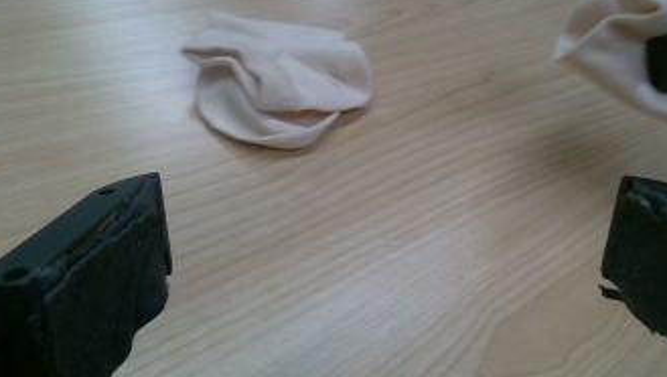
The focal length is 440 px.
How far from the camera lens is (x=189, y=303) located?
5.83 inches

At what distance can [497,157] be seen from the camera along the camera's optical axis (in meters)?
0.225

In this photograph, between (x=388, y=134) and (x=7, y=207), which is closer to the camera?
(x=7, y=207)

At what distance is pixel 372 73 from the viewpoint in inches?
10.28

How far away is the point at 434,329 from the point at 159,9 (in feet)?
0.817

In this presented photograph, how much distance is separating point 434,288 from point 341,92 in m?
0.110

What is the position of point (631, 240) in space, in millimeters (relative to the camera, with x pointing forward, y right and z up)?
(79, 55, -9)

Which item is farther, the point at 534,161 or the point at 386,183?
the point at 534,161

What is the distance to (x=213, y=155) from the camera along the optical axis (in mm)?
197

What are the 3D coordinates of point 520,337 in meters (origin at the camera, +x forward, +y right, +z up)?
(0.157, 0.067, -0.054)

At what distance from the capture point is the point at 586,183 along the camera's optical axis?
0.222 meters

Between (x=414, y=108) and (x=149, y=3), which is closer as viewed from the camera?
(x=414, y=108)

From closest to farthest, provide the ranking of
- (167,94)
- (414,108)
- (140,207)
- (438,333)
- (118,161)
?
(140,207) → (438,333) → (118,161) → (167,94) → (414,108)

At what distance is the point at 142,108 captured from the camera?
210 millimetres

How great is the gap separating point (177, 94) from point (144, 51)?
4.3cm

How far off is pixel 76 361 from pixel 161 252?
2.6cm

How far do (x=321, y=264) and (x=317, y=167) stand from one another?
0.052m

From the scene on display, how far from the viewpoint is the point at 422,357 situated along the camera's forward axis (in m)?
0.147

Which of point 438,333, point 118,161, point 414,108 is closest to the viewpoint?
point 438,333

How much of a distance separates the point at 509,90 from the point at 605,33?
83 millimetres

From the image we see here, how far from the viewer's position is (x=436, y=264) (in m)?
0.174

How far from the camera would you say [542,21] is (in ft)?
1.167

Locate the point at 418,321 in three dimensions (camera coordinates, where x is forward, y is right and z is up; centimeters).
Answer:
(15.6, 3.0, -4.7)
